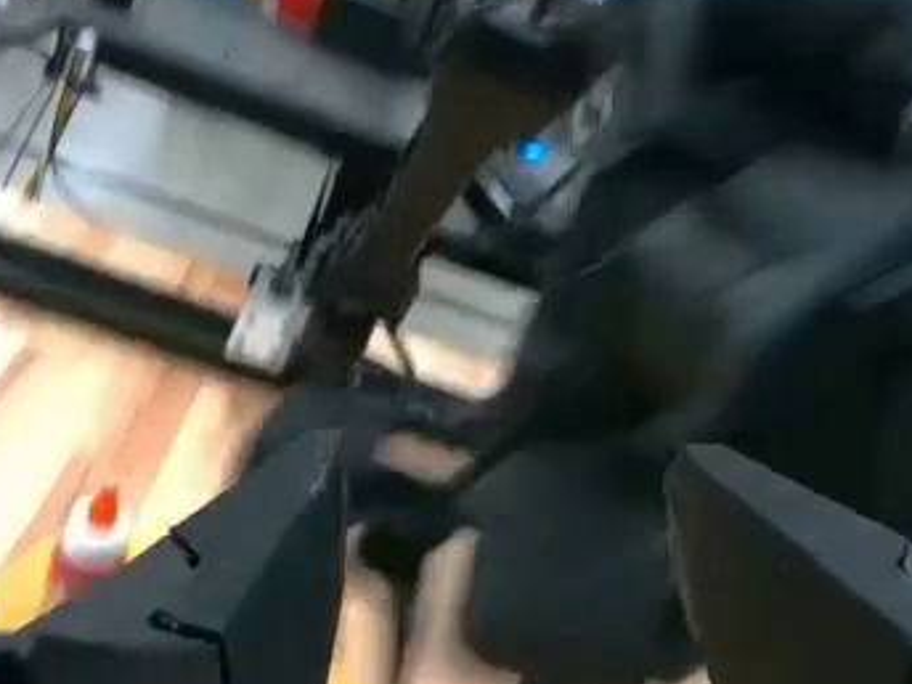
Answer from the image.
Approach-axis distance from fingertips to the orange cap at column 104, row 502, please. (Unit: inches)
9.6 in
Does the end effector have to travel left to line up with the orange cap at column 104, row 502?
Yes
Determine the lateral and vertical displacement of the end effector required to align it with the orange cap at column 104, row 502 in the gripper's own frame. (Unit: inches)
Left 6.5 in and down 6.2 in
